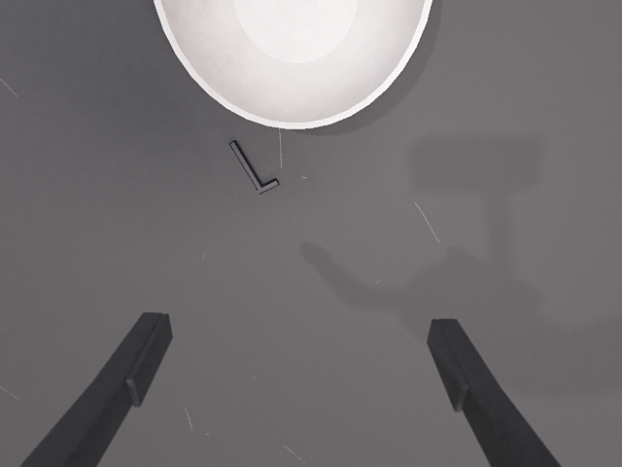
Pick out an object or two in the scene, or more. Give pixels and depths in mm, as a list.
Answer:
- hex key (251, 171): 220 mm

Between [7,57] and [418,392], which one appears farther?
[418,392]

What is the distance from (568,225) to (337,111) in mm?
181

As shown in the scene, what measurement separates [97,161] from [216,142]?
75 mm

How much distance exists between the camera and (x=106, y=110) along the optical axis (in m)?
0.208

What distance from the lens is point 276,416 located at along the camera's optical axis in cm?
33.2

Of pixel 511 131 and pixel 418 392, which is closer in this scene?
pixel 511 131

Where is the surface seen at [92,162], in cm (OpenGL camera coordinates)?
(-13.5, 4.4, -22.2)

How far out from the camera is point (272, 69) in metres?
0.190

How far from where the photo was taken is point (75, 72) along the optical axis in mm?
199

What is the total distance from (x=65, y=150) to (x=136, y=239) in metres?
0.068

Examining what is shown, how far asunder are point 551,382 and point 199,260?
31.2 cm

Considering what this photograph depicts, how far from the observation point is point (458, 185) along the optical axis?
8.98 inches

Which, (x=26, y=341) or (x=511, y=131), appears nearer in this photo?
(x=511, y=131)

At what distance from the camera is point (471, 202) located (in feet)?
0.766

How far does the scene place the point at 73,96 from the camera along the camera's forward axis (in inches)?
8.05

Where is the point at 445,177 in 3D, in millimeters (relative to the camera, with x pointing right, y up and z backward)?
(85, 35, -226)

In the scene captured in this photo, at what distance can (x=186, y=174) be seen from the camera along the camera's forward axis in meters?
0.225
